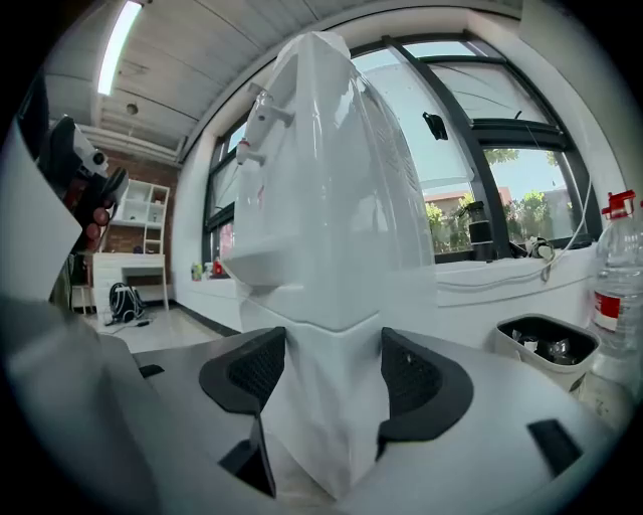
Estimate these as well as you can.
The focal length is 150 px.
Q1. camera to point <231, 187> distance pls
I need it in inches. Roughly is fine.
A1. Somewhere near 55 inches.

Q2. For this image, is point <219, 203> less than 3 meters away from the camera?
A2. Yes.

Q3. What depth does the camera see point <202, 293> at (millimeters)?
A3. Somewhere near 1047 millimeters.

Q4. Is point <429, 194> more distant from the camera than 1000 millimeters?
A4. No.

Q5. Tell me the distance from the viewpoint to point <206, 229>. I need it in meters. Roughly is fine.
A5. Roughly 1.66 meters from the viewpoint.

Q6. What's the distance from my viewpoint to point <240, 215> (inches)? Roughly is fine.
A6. Depth: 9 inches.

